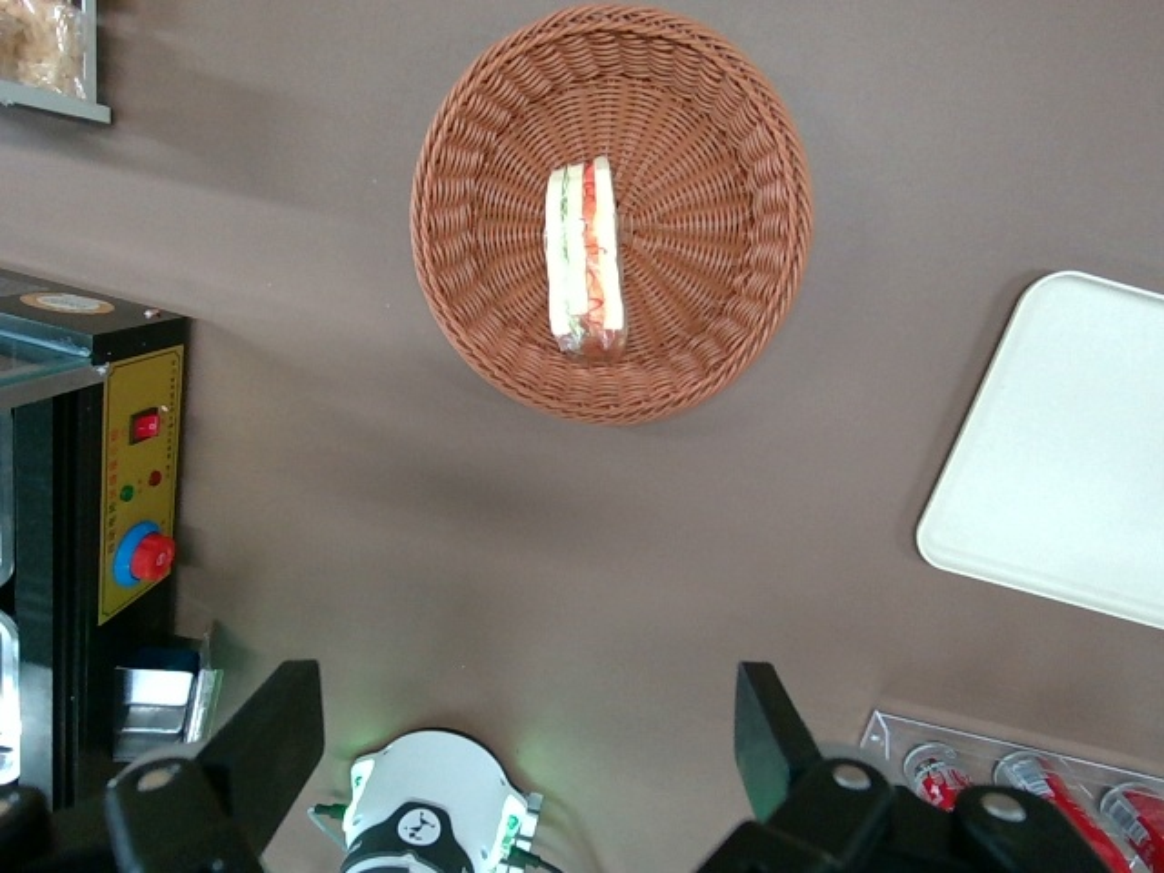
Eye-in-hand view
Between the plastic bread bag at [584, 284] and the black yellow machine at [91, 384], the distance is 364 mm.
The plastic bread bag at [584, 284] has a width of 49 mm.
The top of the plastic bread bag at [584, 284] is 127 mm above the table.
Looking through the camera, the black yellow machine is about 507 mm away.
